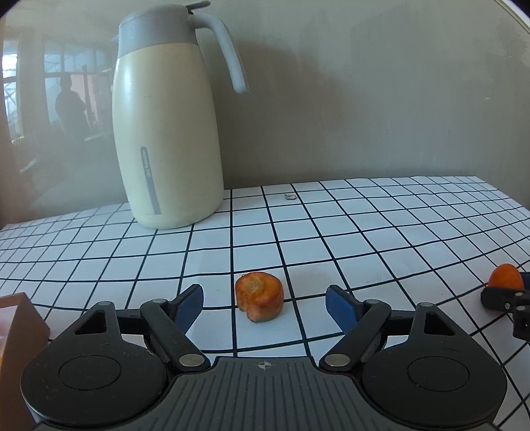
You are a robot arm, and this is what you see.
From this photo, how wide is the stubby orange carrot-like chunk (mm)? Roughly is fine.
34 millimetres.
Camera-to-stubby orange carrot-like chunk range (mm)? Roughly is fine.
164 millimetres.
